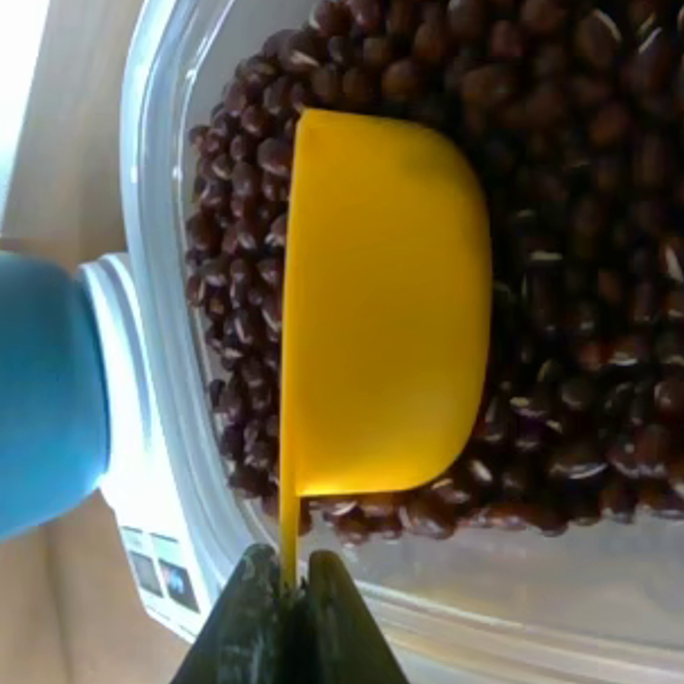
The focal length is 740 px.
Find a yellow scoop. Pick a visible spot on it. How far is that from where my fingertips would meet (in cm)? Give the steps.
Where the fingertips would meet: pixel (301, 585), depth: about 9.5 cm
Yellow scoop: pixel (387, 265), depth: about 10.1 cm
Forward = object depth - fingertip depth = 10.1 - 9.5 = 0.6 cm
Right of the fingertips: about 1.2 cm
Down from the fingertips: about -4.2 cm
Distance = sqrt(forward^2 + right^2 + down^2) = sqrt(0.6^2 + 1.2^2 + (-4.2)^2) = 4.4 cm
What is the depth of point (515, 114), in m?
0.101
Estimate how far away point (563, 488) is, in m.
0.102
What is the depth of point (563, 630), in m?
0.166
